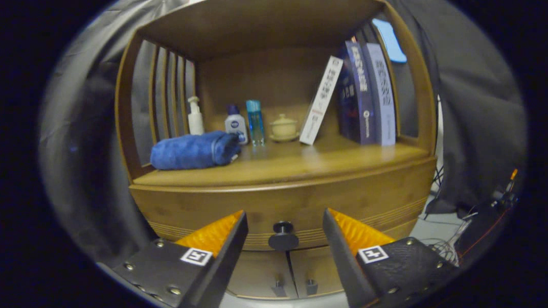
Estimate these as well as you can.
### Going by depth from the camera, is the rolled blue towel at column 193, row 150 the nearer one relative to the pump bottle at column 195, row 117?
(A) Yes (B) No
A

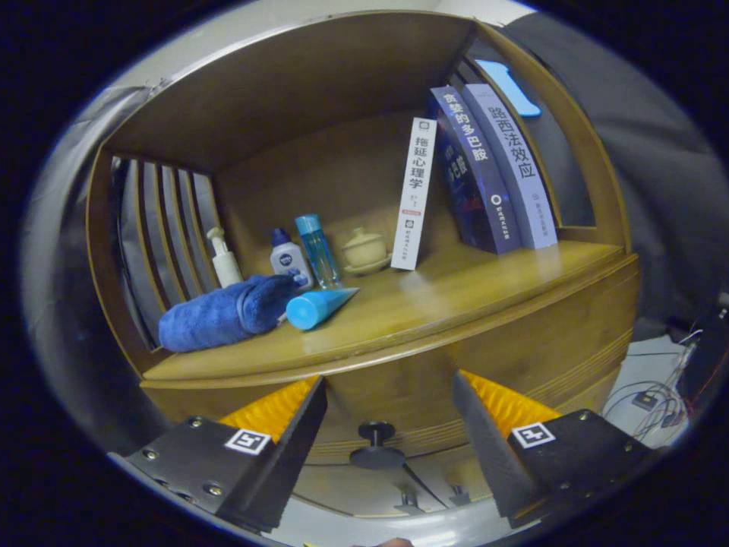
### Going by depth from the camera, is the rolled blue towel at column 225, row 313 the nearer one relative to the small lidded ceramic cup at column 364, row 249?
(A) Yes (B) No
A

